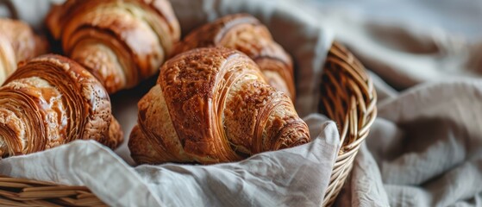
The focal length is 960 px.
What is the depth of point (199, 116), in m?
0.689
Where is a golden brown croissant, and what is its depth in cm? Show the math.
Location: (213, 111)
Opposite edges: (139, 116), (292, 108)
Apparent span = √((292 − 139)² + (116 − 108)²) = 153 px
Actual span ≈ 11.3 cm
Depth = focal length × actual span ÷ apparent span = 960 × 11.3 ÷ 153 = 70.9 cm
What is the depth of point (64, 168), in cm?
64.3
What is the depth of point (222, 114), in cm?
70.4
